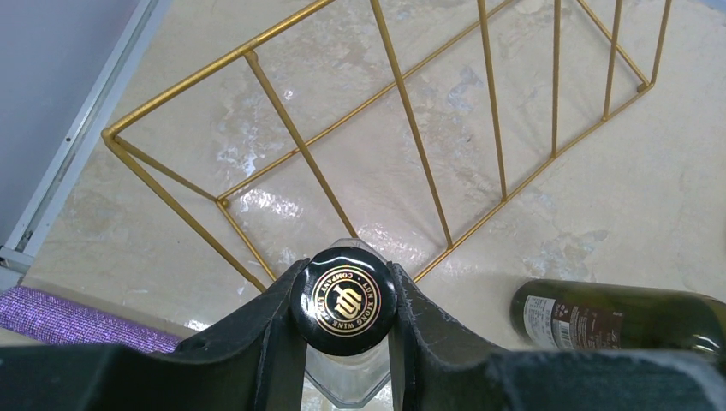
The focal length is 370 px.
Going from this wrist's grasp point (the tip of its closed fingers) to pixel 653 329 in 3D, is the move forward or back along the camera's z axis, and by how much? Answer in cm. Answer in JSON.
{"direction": "forward", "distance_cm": 8.8}

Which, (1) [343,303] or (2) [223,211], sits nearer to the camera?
(1) [343,303]

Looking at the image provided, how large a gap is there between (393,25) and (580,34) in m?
0.248

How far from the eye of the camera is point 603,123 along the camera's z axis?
18.16 inches

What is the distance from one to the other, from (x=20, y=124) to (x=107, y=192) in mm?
104

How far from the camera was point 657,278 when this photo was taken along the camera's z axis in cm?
44.1

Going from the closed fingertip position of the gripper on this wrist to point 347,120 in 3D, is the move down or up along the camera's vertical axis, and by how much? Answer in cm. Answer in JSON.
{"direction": "up", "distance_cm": 12.5}

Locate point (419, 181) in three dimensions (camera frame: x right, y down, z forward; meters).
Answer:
(0.058, -0.031, 0.421)

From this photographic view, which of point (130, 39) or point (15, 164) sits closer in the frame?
point (15, 164)

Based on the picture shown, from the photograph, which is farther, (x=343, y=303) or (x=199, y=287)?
(x=199, y=287)

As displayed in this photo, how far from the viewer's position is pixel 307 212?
15.78 inches

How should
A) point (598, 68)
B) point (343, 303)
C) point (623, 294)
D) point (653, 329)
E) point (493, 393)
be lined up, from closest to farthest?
point (493, 393)
point (343, 303)
point (653, 329)
point (623, 294)
point (598, 68)

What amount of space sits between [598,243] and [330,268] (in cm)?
44.4

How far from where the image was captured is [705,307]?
0.750 ft

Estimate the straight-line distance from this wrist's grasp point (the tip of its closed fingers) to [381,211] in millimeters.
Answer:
264

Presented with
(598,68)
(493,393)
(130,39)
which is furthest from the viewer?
(598,68)

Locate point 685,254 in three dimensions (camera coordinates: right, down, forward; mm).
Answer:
(393, 57, 451)

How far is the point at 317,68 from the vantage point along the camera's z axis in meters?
0.423

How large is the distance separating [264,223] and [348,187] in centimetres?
9.8

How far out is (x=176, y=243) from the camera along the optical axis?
378mm

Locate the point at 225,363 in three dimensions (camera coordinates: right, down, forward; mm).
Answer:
(-13, 14, 33)

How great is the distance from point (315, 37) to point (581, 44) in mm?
342

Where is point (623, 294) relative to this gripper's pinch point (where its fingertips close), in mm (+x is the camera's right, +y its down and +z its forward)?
(204, 42, 131)

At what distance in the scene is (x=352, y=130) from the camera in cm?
41.8

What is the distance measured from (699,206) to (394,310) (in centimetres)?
55.4

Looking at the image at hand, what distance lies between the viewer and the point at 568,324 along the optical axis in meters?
0.307

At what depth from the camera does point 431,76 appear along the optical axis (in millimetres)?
440
